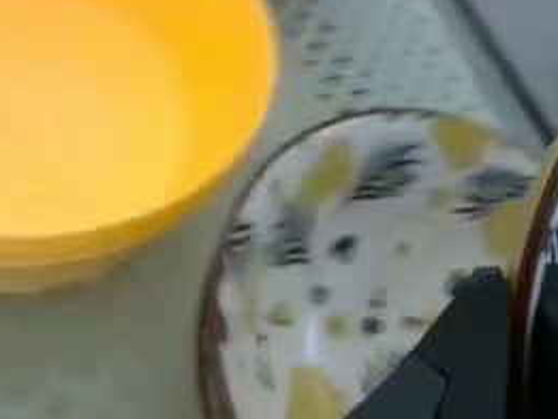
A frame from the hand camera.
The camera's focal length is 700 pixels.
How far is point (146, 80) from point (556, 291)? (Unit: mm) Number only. 149
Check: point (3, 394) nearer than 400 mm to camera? Yes
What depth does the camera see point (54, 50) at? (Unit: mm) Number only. 208
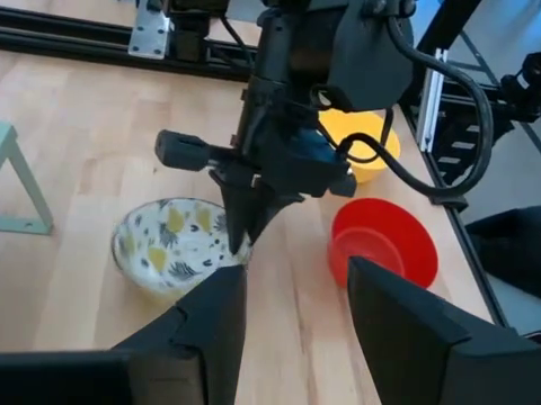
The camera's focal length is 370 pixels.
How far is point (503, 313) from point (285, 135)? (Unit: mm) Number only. 349
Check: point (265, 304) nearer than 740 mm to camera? Yes
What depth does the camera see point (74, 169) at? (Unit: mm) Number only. 398
